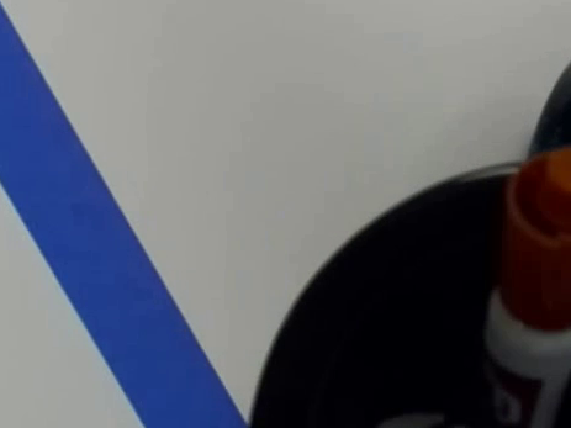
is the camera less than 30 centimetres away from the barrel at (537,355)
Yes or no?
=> Yes.
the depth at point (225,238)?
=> 23.9 centimetres.
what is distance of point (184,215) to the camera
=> 24.0 centimetres.
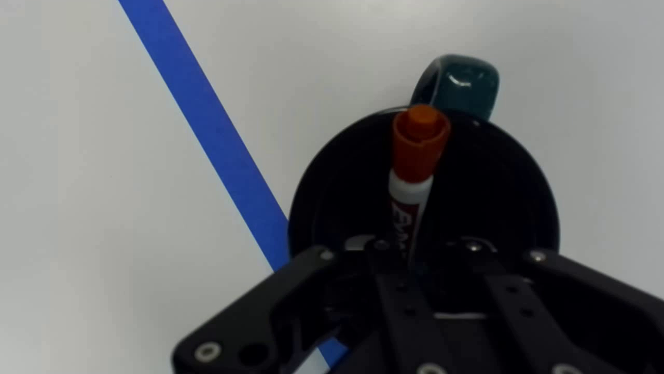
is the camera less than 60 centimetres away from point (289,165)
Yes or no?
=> Yes.
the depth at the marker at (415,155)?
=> 12.7 centimetres.
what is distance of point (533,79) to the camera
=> 22.9 centimetres.
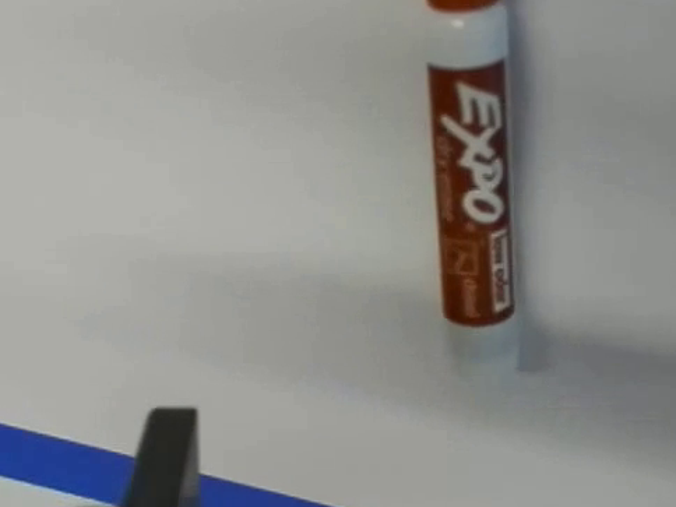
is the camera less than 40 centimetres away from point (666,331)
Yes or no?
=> Yes.
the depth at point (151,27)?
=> 23.6 centimetres.
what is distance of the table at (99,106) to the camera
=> 24.7 centimetres.
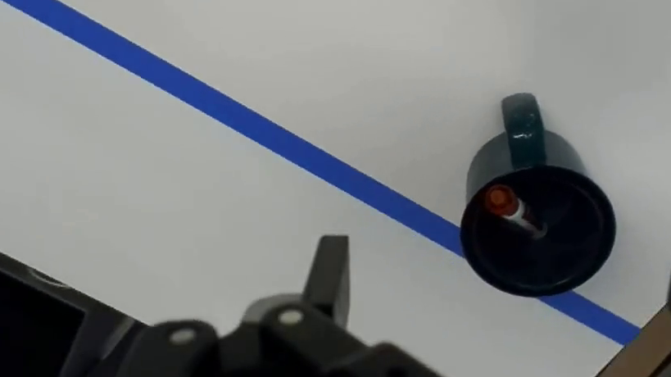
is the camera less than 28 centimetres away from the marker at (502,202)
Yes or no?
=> No.
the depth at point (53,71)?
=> 52.1 centimetres.
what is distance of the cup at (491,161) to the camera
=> 42.2 centimetres.
